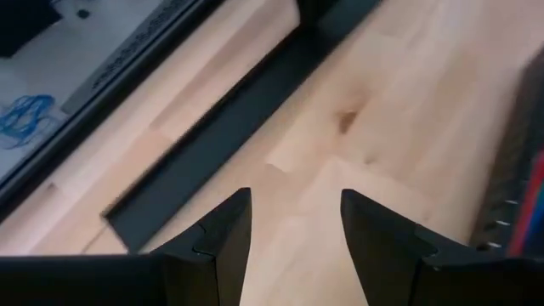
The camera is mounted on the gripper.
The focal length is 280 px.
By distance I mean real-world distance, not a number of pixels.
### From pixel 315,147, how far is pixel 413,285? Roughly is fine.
Approx. 19 cm

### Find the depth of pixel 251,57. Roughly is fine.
Approx. 31 cm

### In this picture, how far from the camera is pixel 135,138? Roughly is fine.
Approx. 29 cm

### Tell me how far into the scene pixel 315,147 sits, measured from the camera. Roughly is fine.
Approx. 25 cm

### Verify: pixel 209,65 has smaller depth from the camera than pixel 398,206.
No

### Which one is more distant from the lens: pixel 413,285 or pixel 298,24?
Pixel 298,24

